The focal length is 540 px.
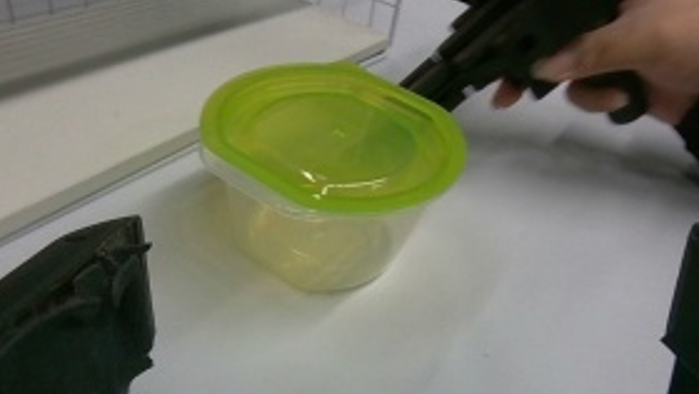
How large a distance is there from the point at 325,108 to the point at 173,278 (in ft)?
0.324

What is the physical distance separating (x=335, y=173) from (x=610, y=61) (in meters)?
0.160

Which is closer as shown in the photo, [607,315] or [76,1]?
[607,315]

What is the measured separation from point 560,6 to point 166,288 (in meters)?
0.214

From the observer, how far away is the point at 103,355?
76mm

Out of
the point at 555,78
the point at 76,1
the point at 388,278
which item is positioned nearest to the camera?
the point at 388,278

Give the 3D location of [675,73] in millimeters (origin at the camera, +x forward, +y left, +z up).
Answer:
(279, -169, 64)

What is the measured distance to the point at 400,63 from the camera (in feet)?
1.396

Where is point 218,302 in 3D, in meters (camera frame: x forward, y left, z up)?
(0.217, 0.053, -0.043)

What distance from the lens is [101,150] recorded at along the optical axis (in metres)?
0.260

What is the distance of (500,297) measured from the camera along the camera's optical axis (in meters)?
0.245

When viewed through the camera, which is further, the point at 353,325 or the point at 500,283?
the point at 500,283

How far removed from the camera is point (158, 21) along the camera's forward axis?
14.93 inches

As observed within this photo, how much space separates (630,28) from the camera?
26.7 centimetres

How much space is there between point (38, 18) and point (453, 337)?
324 mm

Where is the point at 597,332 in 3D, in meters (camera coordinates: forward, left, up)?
(0.237, -0.112, -0.061)

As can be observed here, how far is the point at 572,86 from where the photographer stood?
309 millimetres

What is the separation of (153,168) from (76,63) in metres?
0.096

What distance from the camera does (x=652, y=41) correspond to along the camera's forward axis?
0.268 meters

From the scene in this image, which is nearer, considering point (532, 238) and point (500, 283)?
point (500, 283)

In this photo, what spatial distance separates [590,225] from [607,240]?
0.043 feet

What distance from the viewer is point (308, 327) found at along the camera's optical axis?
215 mm

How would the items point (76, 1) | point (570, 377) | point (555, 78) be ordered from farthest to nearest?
point (76, 1)
point (555, 78)
point (570, 377)
